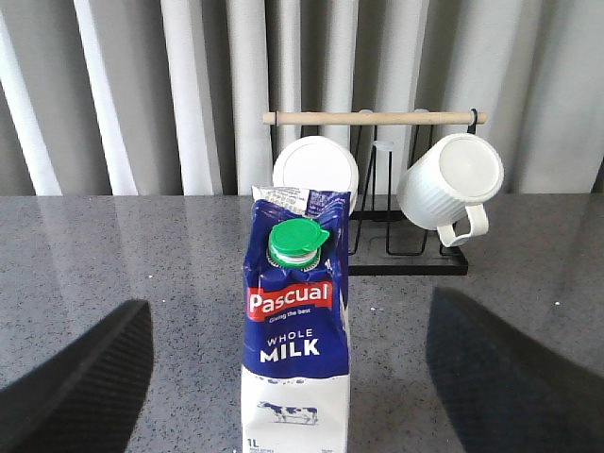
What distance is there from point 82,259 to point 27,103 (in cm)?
23.1

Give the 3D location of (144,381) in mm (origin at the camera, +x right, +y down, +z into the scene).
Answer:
(-34, 37, 99)

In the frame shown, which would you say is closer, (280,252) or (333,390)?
(280,252)

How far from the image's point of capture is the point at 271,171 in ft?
2.21

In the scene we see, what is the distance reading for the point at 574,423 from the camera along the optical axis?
6.3 centimetres

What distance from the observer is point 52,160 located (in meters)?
0.67

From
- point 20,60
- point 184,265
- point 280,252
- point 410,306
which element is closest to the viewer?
point 280,252

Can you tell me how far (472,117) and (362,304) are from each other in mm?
237

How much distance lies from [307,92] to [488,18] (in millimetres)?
247

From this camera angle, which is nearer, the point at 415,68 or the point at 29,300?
the point at 29,300

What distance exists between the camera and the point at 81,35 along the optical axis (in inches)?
23.00

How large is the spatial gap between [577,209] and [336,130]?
1.253 ft

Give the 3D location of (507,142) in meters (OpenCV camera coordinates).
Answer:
(0.311, -0.097, 0.708)

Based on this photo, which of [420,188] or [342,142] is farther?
[342,142]

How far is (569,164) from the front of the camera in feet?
2.33

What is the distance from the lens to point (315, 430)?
12.11 inches

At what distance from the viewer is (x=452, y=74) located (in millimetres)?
655

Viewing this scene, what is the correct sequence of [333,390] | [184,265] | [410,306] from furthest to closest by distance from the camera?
[184,265] > [410,306] > [333,390]

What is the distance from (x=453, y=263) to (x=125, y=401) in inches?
20.10

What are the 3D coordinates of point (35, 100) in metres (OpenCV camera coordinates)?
(-0.355, -0.140, 0.620)

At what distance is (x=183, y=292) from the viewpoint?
510mm

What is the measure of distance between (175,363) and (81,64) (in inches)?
17.42

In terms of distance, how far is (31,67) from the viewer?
60.1cm
